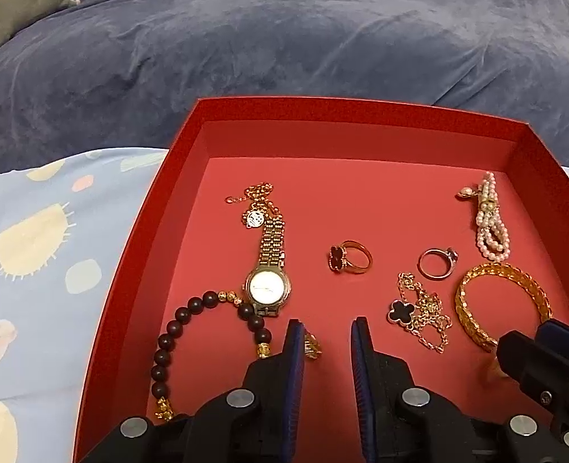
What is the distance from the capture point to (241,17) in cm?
56.1

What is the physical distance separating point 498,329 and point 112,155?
0.953 feet

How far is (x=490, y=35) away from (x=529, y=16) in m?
0.342

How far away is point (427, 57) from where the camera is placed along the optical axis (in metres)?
0.566

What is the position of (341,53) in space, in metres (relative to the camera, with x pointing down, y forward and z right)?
(-0.323, 0.572, 0.094)

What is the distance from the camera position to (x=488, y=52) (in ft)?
1.845

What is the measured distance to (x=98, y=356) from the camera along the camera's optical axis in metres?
0.104

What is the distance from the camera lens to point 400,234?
0.198m

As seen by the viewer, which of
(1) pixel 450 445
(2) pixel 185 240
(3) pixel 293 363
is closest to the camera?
(1) pixel 450 445

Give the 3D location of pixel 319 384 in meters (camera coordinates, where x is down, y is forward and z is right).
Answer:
(0.067, 0.143, 0.014)

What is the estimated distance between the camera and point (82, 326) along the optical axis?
0.519ft

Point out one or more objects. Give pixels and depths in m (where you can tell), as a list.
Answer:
- red tray (192, 148): 0.211 m
- silver ring (436, 262)
- dark bead bracelet (169, 346)
- blue-grey cover (300, 6): 0.575 m
- clover necklace (418, 312)
- clover ring (349, 256)

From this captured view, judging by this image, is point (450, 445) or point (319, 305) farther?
point (319, 305)

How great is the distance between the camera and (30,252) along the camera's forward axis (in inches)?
7.46

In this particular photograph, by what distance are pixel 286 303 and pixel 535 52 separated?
0.808m

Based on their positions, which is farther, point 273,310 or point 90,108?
point 90,108

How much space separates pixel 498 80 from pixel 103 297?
2.464 ft

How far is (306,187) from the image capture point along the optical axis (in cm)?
22.5
